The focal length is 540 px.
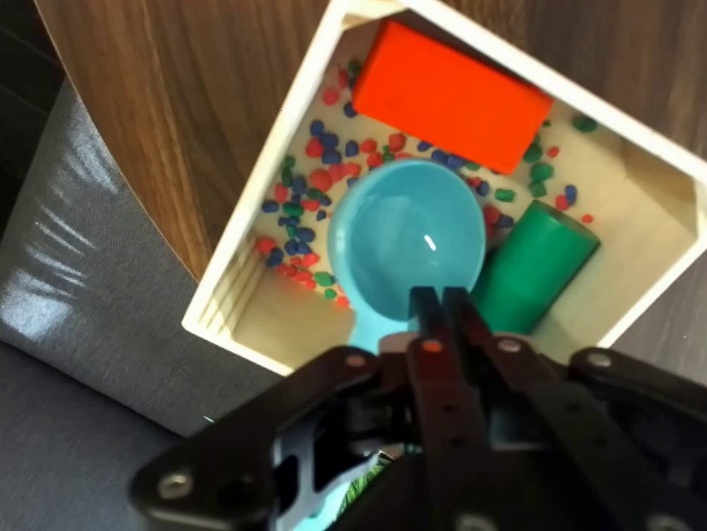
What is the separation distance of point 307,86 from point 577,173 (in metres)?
0.122

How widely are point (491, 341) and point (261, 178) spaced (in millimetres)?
83

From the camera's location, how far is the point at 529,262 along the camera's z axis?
21.2cm

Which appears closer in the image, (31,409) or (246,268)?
(246,268)

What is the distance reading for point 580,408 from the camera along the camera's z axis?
3.88 inches

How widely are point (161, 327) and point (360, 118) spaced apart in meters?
0.969

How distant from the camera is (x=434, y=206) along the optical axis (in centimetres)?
19.2

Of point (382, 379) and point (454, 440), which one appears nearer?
point (454, 440)

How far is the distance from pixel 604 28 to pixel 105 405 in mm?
1219

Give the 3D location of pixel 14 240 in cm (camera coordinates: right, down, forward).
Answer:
(-65.1, -4.9, 101.9)

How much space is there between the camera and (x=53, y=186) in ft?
3.159

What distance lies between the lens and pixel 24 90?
1190 mm

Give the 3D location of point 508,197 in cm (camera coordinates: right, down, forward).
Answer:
(6.3, -2.8, 22.2)

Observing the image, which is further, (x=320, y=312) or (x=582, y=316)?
(x=320, y=312)

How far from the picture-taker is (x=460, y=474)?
79mm

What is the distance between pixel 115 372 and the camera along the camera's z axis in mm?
1146

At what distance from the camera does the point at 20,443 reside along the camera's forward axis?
1.039m

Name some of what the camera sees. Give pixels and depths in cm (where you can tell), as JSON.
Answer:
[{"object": "green cylinder", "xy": [538, 265], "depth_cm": 21.0}, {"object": "blue measuring cup", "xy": [409, 228]}, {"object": "red block", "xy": [453, 96], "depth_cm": 17.6}, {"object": "box", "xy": [582, 99], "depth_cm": 14.8}]
